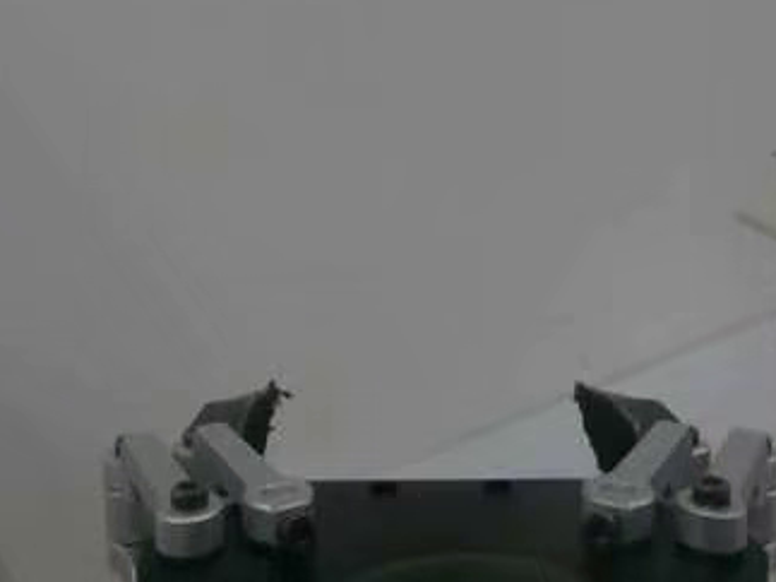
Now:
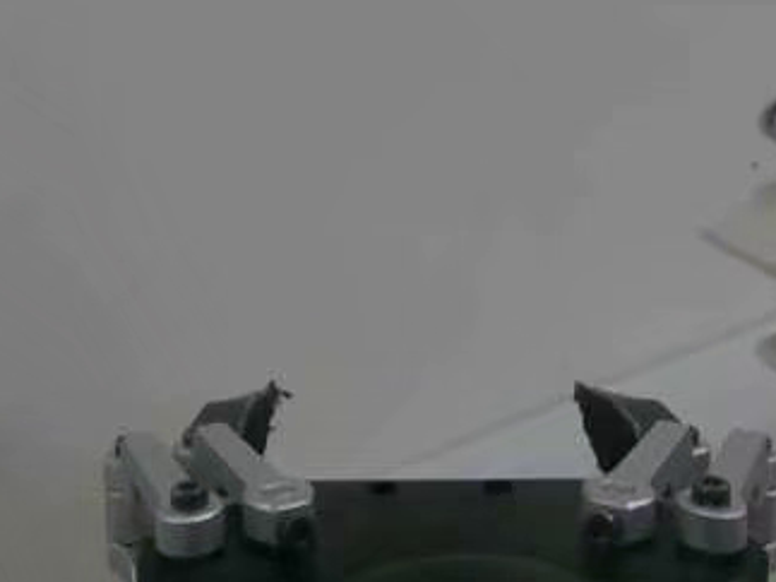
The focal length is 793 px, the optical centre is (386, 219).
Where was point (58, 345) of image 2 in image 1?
[83, 330]
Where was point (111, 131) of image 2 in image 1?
[135, 117]
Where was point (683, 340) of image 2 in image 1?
[706, 328]
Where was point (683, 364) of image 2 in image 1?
[706, 352]
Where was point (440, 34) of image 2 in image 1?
[464, 21]
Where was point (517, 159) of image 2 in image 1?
[541, 147]
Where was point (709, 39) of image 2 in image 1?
[735, 26]
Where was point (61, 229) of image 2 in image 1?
[85, 216]
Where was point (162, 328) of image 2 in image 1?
[185, 314]
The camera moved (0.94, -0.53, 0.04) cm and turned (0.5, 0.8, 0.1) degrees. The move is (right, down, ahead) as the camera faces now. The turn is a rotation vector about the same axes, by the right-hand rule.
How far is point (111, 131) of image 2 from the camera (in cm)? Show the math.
Match in image 1: (135, 117)
Lens distortion: small
With the camera's turn undone = (135, 117) rotated by (-0.5, -0.8, -0.1) degrees = (123, 124)
Shift in x = 123 - 111 = 12 px
Pixels from centre = 123 - 386 = -263 px
Depth = (focal length * move right - pixels from centre * move ahead) / shift = (793 * 0.94 - (-263) * 0.04) / 12 = (745.42 - (-10.52)) / 12 = 755.94 / 12 = 63.0 cm
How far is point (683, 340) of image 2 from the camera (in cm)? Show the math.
Match in image 1: (706, 328)
Lens distortion: small
With the camera's turn undone = (706, 328) rotated by (-0.5, -0.8, -0.1) degrees = (694, 334)
Shift in x = 694 - 683 = 11 px
Pixels from centre = 694 - 386 = 308 px
Depth = (focal length * move right - pixels from centre * move ahead) / shift = (793 * 0.94 - 308 * 0.04) / 11 = (745.42 - 12.32) / 11 = 733.1 / 11 = 66.6 cm
